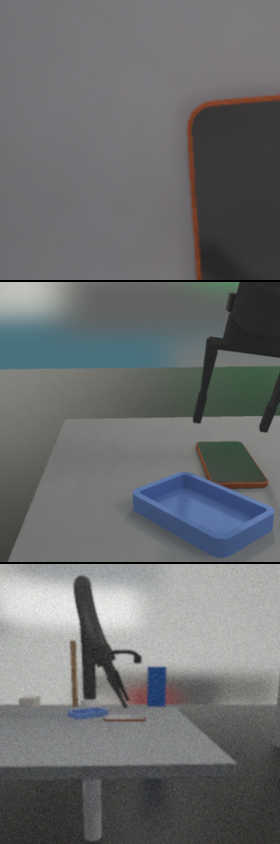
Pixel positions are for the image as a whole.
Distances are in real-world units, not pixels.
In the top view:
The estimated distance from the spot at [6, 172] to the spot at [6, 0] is 7 cm.
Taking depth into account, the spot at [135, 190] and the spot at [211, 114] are 4 cm apart.
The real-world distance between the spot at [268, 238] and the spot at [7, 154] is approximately 11 cm.
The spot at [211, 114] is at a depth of 18 cm.
